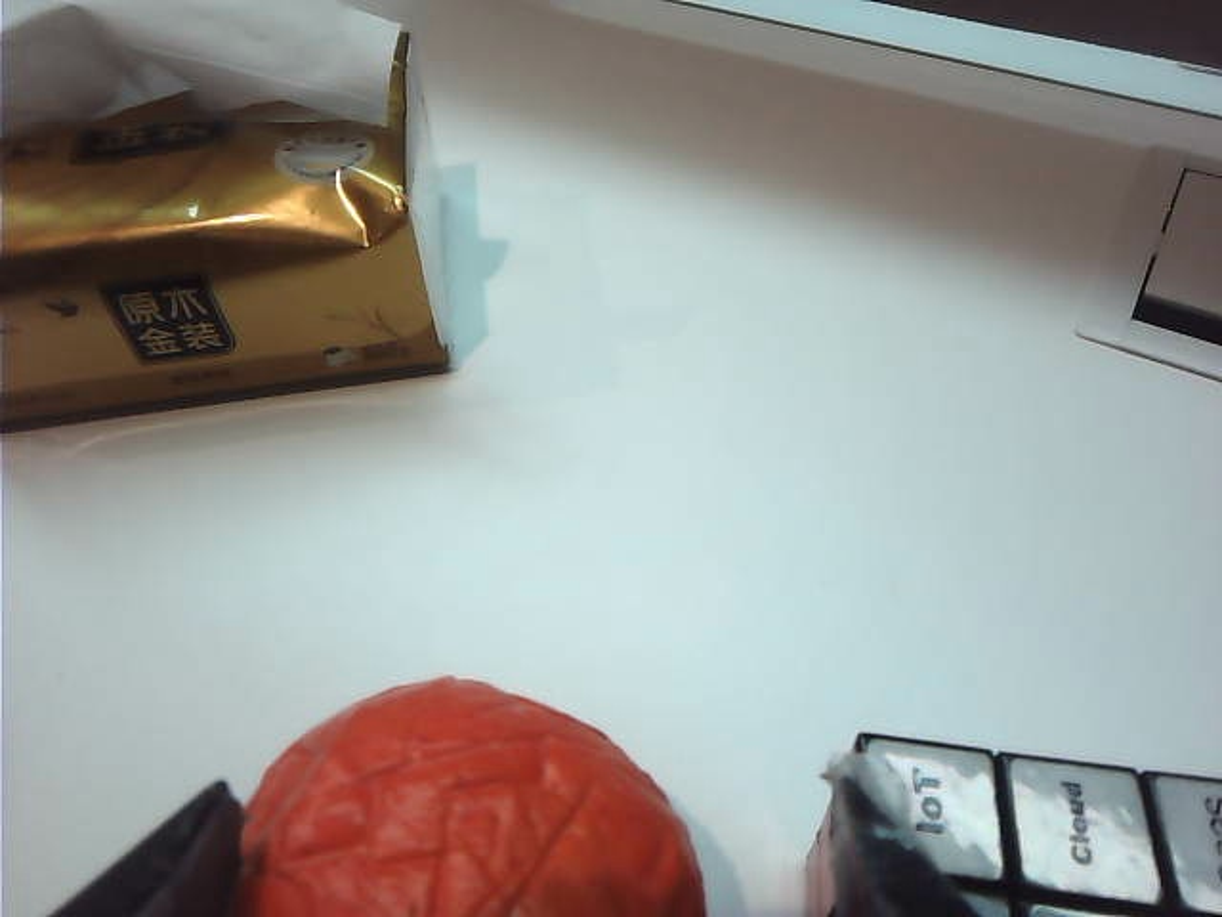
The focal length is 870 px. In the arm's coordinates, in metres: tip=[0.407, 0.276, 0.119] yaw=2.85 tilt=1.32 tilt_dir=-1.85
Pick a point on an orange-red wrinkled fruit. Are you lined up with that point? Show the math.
Orange-red wrinkled fruit: pixel (451, 797)
Spot straight below the gripper: (541, 793)
Offset right in the image ≈ -0.009 m
Offset up in the image ≈ -0.001 m
Image right, in the arm's axes = (cos(yaw), sin(yaw)) = (cos(2.85), sin(2.85)) = (-0.958, 0.287)
Image up, in the arm's axes = (-sin(yaw), cos(yaw)) = (-0.287, -0.958)
Move = offset right * image right + offset up * image up = -0.009 * (-0.958, 0.287) + (-0.001) * (-0.287, -0.958) = (0.009, -0.002) m
Goal = tip + move = (0.407, 0.276) + (0.009, -0.002) = (0.416, 0.274) m
Length of the move = sqrt(0.009^2 + (-0.002)^2) = 0.009 m
Lined up (within 0.02 m)? 0.009 < 0.02, so yes
